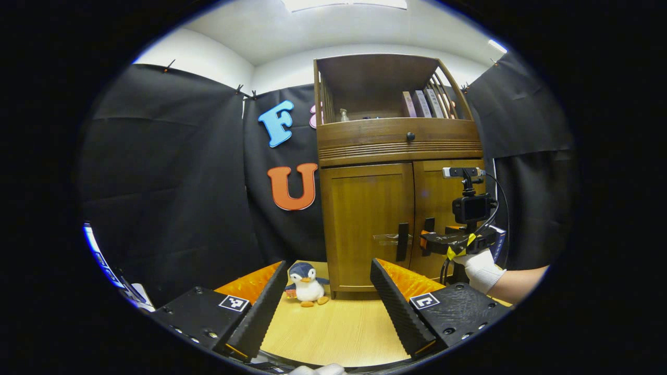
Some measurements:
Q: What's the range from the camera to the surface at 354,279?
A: The camera is 468 mm from the surface at 354,279.
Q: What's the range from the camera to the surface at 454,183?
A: The camera is 394 mm from the surface at 454,183.
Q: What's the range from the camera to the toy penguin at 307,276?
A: The camera is 505 mm from the toy penguin at 307,276.
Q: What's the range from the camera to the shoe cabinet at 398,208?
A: The camera is 423 mm from the shoe cabinet at 398,208.
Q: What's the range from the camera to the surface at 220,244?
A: The camera is 721 mm from the surface at 220,244.
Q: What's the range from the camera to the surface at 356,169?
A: The camera is 439 mm from the surface at 356,169.
